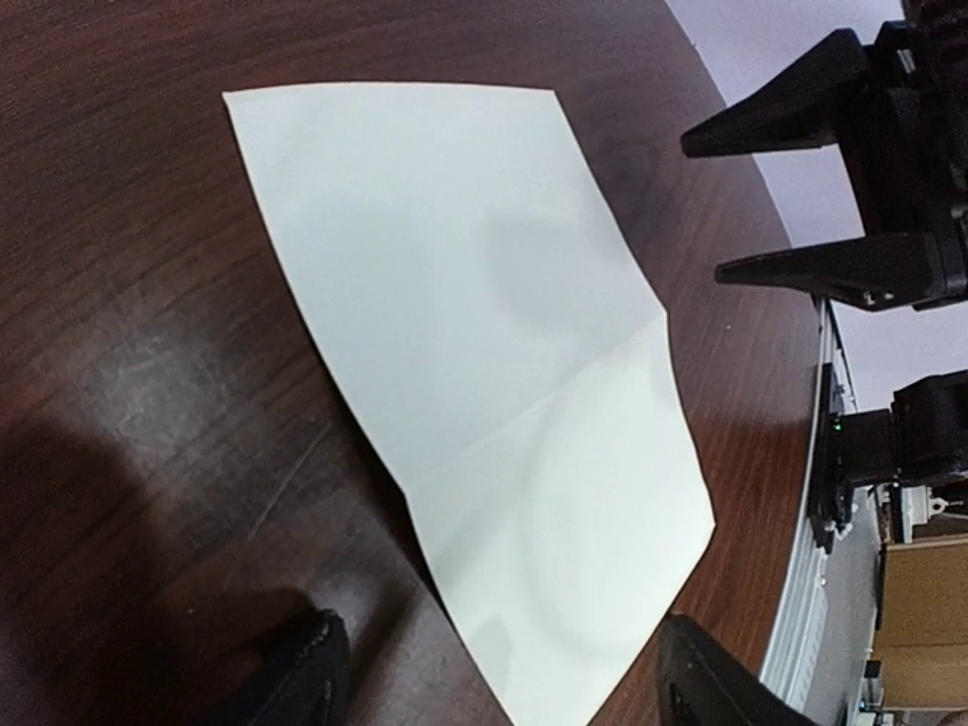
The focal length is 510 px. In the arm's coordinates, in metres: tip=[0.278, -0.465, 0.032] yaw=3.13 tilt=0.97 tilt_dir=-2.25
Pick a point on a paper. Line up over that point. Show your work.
Paper: at (486, 318)
Spot straight below the gripper: (430, 621)
Gap right in the image ≈ 0.015 m
Gap up in the image ≈ 0.080 m
Image right, in the arm's axes = (cos(yaw), sin(yaw)) = (cos(3.13), sin(3.13)) = (-1.000, 0.012)
Image up, in the arm's axes = (-sin(yaw), cos(yaw)) = (-0.012, -1.000)
Move = gap right × image right + gap up × image up = 0.015 × (-1.000, 0.012) + 0.080 × (-0.012, -1.000) = (-0.016, -0.080) m
Target = tip + move = (0.278, -0.465) + (-0.016, -0.080) = (0.262, -0.545) m
Length of the move = √((-0.016)² + (-0.080)²) = 0.082 m
Lined up before the move (within 0.02 m)? 0.082 ≥ 0.02, so no
